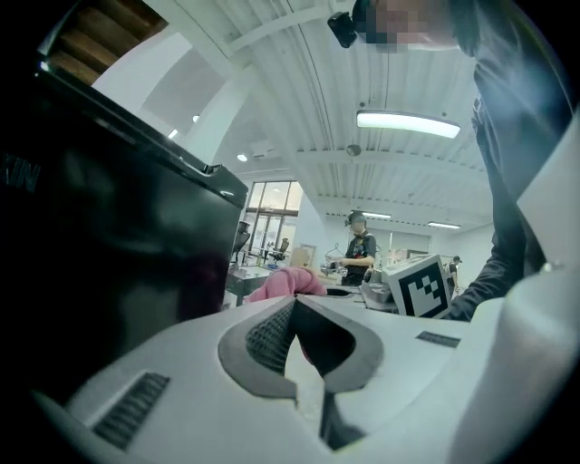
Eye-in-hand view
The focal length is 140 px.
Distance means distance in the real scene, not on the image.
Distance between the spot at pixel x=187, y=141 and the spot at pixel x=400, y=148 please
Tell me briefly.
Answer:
My estimate is 266 centimeters.
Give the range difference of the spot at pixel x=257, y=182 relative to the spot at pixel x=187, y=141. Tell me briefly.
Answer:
By about 645 centimeters.
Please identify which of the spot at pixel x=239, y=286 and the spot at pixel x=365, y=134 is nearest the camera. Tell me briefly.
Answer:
The spot at pixel x=239, y=286 is closer.
